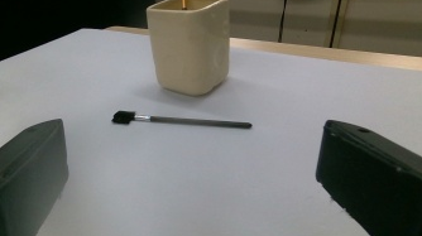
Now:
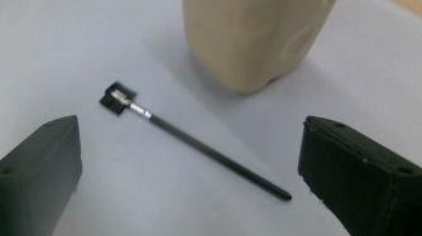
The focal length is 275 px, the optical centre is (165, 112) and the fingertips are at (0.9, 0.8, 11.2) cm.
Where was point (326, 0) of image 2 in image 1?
[223, 31]
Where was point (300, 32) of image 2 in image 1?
[218, 46]
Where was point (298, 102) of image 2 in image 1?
[236, 94]
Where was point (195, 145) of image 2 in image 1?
[184, 122]
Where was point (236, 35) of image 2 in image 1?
[189, 53]
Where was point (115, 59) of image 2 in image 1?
[112, 102]
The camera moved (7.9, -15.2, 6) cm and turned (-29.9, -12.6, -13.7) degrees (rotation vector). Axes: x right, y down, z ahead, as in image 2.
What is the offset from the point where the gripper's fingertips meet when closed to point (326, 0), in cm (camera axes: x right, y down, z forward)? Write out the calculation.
In image 1: (223, 31)
Lens distortion: small
With the camera's turn undone = (223, 31) rotated by (29.9, 12.6, 13.7) degrees = (380, -159)
Parallax in y = -159 - 0 = -159 px
Pixels from centre = -159 - 112 = -271 px
Depth = (focal length * move down - pixels from centre * move ahead) / parallax = (275 * (-15.2) - (-271) * 6) / (-159) = (-4180 - (-1626)) / (-159) = -2554 / (-159) = 16.1 cm
Right of the camera ≈ 9.6 cm
Down from the camera ≈ -6.6 cm
Offset = (right, down, depth) - fingertips = (9.6, -6.6, 16.1) - (0.9, 0.8, 11.2) = (8.7, -7.4, 4.9) cm
Between the fingers? no
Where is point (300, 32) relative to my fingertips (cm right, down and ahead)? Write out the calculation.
In image 1: (218, 46)
Lens distortion: small
With the camera's turn undone = (218, 46) rotated by (29.9, 12.6, 13.7) degrees = (360, -131)
Parallax in y = -131 - 32 = -163 px
Pixels from centre = -131 - 112 = -243 px
Depth = (focal length * move down - pixels from centre * move ahead) / parallax = (275 * (-15.2) - (-243) * 6) / (-163) = (-4180 - (-1458)) / (-163) = -2722 / (-163) = 16.7 cm
Right of the camera = (x - centre x) * depth / focal length = (300 - 165) * 16.7 / 275 = 8.2 cm
Down from the camera = (y - centre y) * depth / focal length = (32 - 112) * 16.7 / 275 = -4.9 cm
Offset = (right, down, depth) - fingertips = (8.2, -4.9, 16.7) - (0.9, 0.8, 11.2) = (7.3, -5.7, 5.5) cm
Between the fingers? no
